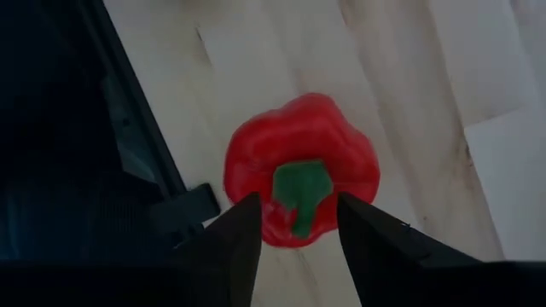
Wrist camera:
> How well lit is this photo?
The photo is dim, with the left side and bottom edge especially dark.
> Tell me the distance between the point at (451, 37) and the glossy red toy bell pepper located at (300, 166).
13.5cm.
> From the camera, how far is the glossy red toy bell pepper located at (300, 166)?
11.5cm.
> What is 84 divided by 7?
84 divided by 7 is 12.
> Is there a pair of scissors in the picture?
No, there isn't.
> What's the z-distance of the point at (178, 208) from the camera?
20.4cm.
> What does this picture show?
A red bell pepper with a green stem, possibly a toy, sits on a pale wood-look surface in front of dark gripper fingers, with a dark area and a black edge on the left.
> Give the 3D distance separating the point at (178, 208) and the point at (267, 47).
13.1cm.
